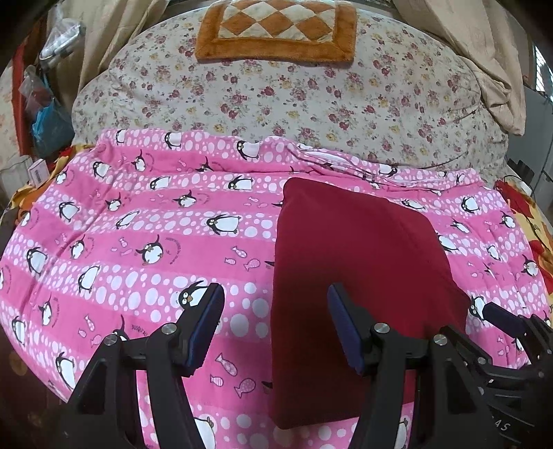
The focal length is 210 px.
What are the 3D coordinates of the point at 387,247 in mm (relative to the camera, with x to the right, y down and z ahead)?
(111, 16, 191)

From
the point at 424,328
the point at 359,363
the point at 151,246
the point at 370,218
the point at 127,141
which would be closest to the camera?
the point at 359,363

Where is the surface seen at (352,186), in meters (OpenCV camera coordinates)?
(0.160, -0.096, 0.424)

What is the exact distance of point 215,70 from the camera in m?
0.405

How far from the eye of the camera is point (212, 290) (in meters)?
0.103

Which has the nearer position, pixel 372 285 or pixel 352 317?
pixel 352 317

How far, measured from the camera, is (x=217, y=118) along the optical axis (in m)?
0.441

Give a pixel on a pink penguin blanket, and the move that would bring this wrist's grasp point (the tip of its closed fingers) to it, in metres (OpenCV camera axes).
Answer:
(138,225), offset (-0.231, -0.046, 0.172)

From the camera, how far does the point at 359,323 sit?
0.253ft

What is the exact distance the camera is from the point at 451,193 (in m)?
0.396

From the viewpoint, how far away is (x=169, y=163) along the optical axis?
1.454ft

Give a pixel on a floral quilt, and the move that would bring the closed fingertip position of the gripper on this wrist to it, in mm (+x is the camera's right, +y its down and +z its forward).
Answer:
(277, 100), offset (1, -341, 300)

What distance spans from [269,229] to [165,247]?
0.502ft

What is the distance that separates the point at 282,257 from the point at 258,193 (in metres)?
0.232

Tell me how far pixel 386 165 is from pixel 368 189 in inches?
3.29

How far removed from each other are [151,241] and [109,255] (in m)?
0.076

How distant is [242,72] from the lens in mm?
404

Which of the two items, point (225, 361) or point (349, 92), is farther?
point (349, 92)

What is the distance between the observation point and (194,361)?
66 mm
